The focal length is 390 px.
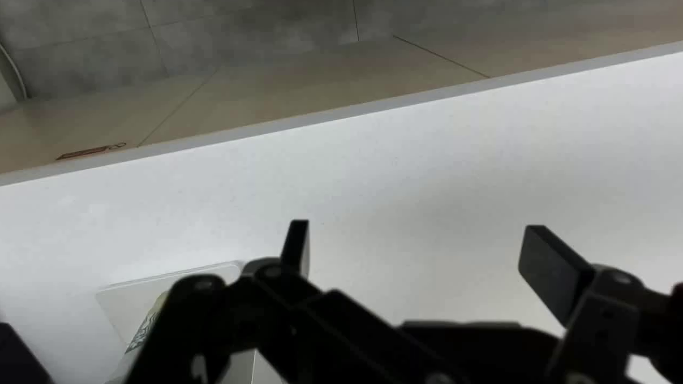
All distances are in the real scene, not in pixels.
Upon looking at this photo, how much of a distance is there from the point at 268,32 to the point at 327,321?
0.994 m

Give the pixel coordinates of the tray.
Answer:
(217, 272)

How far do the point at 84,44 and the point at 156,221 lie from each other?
752mm

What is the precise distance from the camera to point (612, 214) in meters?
0.503

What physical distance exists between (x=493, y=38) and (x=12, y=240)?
0.757m

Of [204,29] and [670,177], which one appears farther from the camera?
[204,29]

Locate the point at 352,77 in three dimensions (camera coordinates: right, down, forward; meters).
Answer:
(0.017, -0.175, 0.606)

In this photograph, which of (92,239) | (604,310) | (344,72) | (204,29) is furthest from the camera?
(204,29)

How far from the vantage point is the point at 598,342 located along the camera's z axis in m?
0.082

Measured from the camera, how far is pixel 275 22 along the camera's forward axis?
96.0 centimetres

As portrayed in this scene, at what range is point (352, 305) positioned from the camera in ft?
0.307

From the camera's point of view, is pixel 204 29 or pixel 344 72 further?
pixel 204 29

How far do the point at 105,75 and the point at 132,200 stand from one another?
2.370 ft

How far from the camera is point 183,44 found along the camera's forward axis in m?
0.977

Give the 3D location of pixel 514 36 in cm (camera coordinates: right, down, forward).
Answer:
(29.6, -26.5, 67.5)

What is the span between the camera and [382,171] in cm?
45.1

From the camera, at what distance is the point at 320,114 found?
1.426ft

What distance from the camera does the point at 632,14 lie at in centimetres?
67.8
